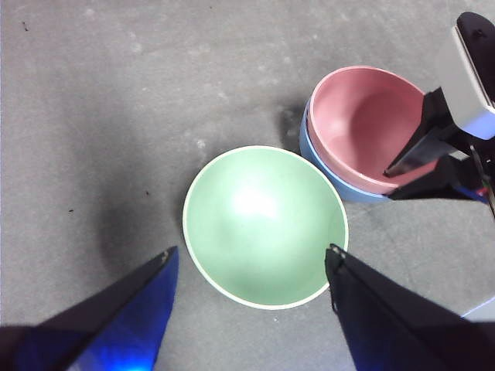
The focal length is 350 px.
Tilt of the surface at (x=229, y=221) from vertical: 72°
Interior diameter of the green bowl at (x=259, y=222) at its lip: 13.9 centimeters
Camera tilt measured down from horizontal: 63°
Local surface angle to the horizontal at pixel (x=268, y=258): 25°
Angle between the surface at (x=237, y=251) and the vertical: 64°
